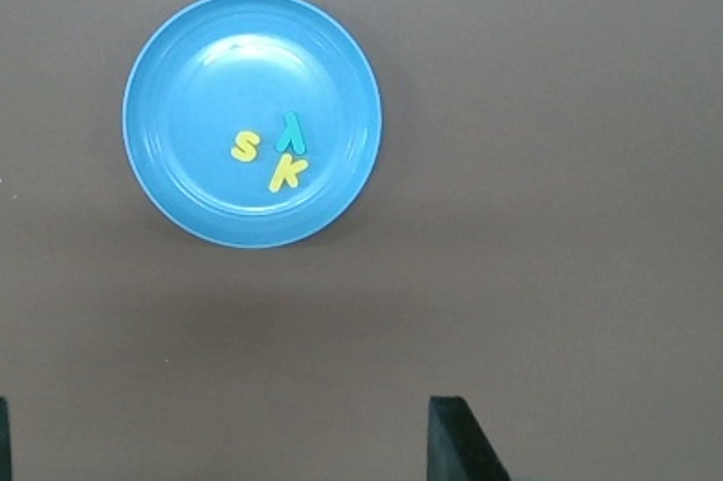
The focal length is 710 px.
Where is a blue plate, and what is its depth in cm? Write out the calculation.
Position in the image: (250, 109)
Endpoints: (123, 119), (380, 119)
Span in pixels = 380 - 123 = 257 px
Physical span: about 19.6 cm
Depth = focal length * physical span / span in pixels = 710 * 19.6 / 257 = 54.1 cm
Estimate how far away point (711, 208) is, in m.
0.565
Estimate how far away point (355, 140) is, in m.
0.553
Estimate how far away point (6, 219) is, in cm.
58.0
